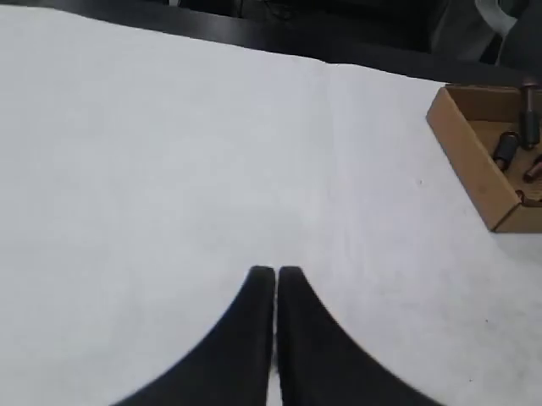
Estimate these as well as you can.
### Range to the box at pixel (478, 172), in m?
Around 0.367 metres.

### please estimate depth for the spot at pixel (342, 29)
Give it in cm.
Depth: 213.6 centimetres.

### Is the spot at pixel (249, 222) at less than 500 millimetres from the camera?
Yes

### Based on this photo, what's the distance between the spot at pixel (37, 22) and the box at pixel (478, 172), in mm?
About 462 millimetres.

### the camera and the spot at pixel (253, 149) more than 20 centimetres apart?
Yes

